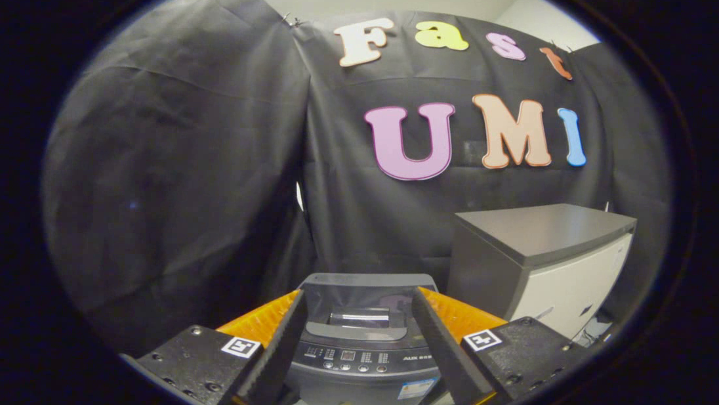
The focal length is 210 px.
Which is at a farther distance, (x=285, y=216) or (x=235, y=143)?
(x=285, y=216)

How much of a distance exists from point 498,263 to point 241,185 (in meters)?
0.51

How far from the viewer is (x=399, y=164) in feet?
2.26

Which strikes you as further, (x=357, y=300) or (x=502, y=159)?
(x=502, y=159)

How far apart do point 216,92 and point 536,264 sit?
65.4 cm

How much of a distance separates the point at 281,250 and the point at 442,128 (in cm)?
65.7

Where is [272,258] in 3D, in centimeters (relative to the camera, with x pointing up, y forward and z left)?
(-18.1, 55.1, 24.4)

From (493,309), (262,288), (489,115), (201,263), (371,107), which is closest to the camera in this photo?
(493,309)

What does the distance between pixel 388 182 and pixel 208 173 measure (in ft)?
1.76

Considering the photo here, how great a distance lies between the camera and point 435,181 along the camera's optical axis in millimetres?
666

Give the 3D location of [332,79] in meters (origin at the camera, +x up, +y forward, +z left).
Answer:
(0.533, 0.681, 0.104)

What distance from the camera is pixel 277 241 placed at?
57.7cm

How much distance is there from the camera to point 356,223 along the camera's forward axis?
74.3 centimetres

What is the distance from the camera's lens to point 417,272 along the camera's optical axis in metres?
0.71

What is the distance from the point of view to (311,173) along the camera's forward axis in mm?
661

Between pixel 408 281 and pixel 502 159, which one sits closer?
pixel 408 281

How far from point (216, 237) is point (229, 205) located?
0.08 m

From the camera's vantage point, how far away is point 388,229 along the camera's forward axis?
0.73 m

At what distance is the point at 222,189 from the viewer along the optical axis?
0.38 meters

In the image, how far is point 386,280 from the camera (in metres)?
0.51

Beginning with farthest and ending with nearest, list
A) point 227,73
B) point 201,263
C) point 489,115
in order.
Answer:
point 489,115, point 227,73, point 201,263

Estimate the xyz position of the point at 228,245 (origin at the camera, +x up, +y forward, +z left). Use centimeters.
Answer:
(-10.4, 38.7, 27.7)

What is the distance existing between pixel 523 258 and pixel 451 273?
306mm
